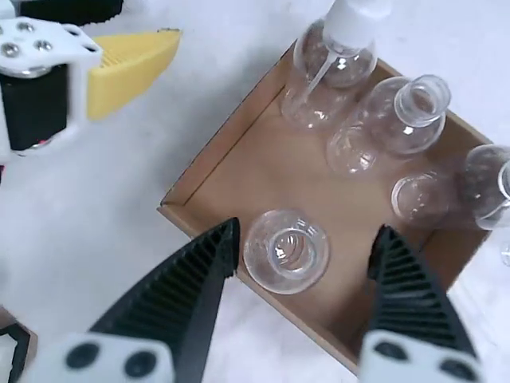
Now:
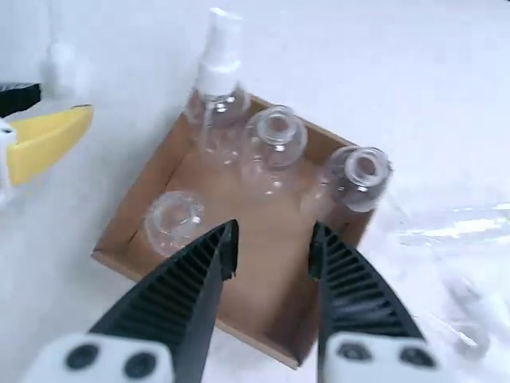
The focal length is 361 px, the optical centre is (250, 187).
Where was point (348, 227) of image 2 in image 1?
[446, 230]
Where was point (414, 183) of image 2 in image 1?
out of view
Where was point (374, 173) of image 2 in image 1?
out of view
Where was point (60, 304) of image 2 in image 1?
[112, 245]
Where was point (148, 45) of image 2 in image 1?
out of view
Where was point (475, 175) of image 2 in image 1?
out of view
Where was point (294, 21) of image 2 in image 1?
out of view
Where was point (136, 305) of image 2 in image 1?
on the gripper
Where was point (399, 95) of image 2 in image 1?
out of view
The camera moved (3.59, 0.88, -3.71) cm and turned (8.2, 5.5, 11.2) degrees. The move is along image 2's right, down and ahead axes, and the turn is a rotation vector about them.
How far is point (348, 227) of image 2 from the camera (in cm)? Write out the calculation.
Same point in image 1: (446, 230)
Lens distortion: small
Corrected for the turn = (446, 230) rotated by (-8.2, -5.5, -11.2) degrees = (416, 245)
Shift in x = 416 - 348 = 68 px
Pixels from centre = 416 - 250 = 166 px
Depth = (focal length * move right - pixels from centre * move ahead) / shift = (361 * 3.59 - 166 * (-3.71)) / 68 = (1295.99 - (-615.86)) / 68 = 1911.85 / 68 = 28.1 cm
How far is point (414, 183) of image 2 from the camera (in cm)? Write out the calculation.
Same point in image 1: out of view, so can't triangulate
Estimated depth ~ 31.2 cm
